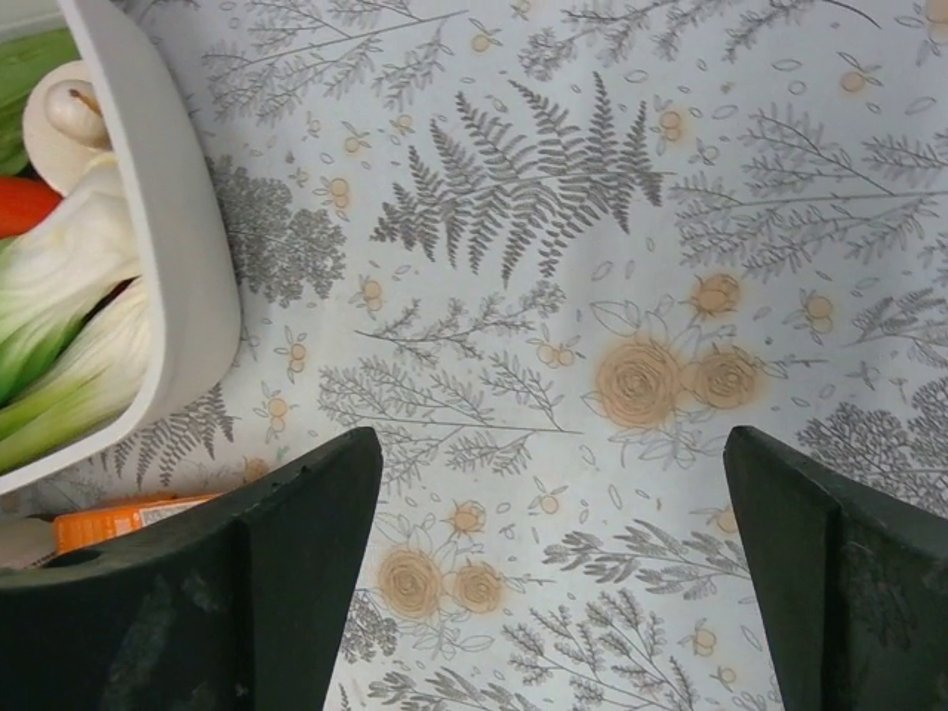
### Please report the left/right offset of the white tub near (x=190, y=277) from the gripper.
0.182 m left

### How far forward must the end effector still travel before its fingertips draw even with the white tub?
Roughly 0.155 m

